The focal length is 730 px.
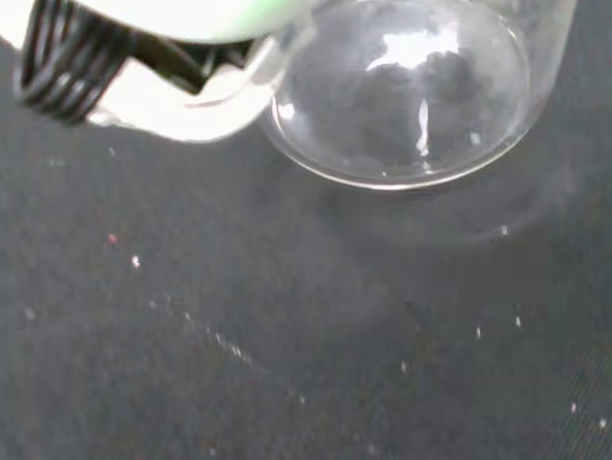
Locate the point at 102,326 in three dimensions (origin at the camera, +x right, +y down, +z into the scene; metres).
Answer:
(-0.041, 0.019, 0.148)

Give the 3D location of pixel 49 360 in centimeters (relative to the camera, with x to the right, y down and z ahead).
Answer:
(-5.0, 2.5, 14.4)

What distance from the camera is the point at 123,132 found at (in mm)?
179

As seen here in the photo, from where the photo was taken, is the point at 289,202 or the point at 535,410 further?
the point at 289,202

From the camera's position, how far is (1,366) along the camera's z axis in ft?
0.471

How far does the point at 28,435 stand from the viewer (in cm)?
13.5

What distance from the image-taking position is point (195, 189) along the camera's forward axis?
167 millimetres

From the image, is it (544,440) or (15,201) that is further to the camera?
(15,201)

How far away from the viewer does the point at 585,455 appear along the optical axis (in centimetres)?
12.6

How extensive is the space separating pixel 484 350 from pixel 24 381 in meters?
0.088

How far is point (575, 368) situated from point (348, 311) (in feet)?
0.144

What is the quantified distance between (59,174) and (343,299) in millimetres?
74

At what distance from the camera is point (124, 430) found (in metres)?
0.134

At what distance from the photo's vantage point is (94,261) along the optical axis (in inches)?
6.19

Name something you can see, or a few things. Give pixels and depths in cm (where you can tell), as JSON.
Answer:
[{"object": "cloth", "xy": [297, 412], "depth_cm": 13.4}, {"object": "beaker", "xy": [403, 83]}]

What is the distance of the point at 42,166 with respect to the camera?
17.4 cm

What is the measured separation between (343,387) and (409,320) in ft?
0.063
